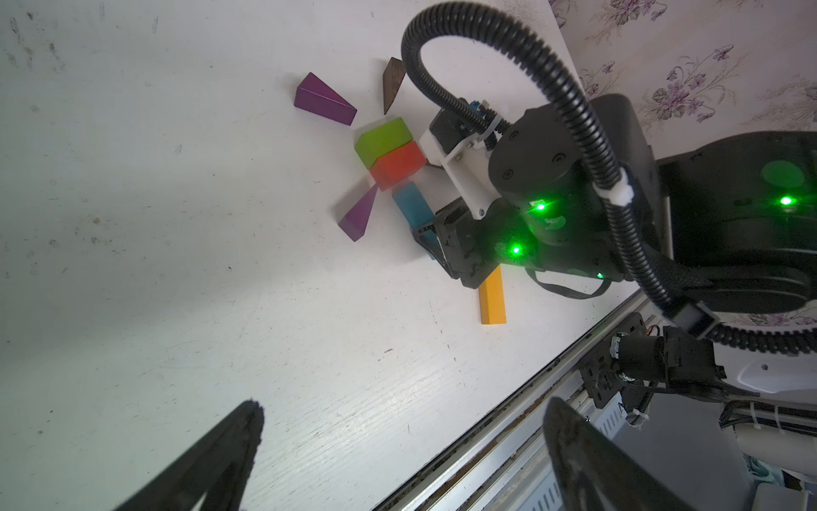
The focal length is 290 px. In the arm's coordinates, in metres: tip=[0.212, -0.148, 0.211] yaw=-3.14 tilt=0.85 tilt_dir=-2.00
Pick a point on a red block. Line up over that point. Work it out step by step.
Red block: pixel (395, 165)
Spot straight below the gripper: (312, 365)
Offset right in the image ≈ 0.070 m
Offset up in the image ≈ 0.199 m
Image right, in the arm's axes = (cos(yaw), sin(yaw)) = (cos(-3.14), sin(-3.14)) = (-1.000, -0.002)
Image up, in the arm's axes = (-sin(yaw), cos(yaw)) = (0.002, -1.000)
Move = offset right × image right + offset up × image up = 0.070 × (-1.000, -0.002) + 0.199 × (0.002, -1.000) = (-0.070, -0.199) m
Goal = tip + move = (0.212, -0.148) + (-0.070, -0.199) = (0.142, -0.347) m
Distance to move = √((-0.070)² + (-0.199)²) = 0.211 m
Lined up before moving (within 0.02 m)? 0.211 ≥ 0.02, so no
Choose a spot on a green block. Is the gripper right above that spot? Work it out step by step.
Green block: pixel (389, 135)
Spot straight below the gripper: (312, 365)
Offset right in the image ≈ 0.062 m
Offset up in the image ≈ 0.233 m
Image right, in the arm's axes = (cos(yaw), sin(yaw)) = (cos(-3.14), sin(-3.14)) = (-1.000, -0.002)
Image up, in the arm's axes = (-sin(yaw), cos(yaw)) = (0.002, -1.000)
Move = offset right × image right + offset up × image up = 0.062 × (-1.000, -0.002) + 0.233 × (0.002, -1.000) = (-0.062, -0.233) m
Goal = tip + move = (0.212, -0.148) + (-0.062, -0.233) = (0.150, -0.381) m
Distance to move = √((-0.062)² + (-0.233)²) = 0.241 m
Lined up (within 0.02 m)? 0.241 ≥ 0.02, so no
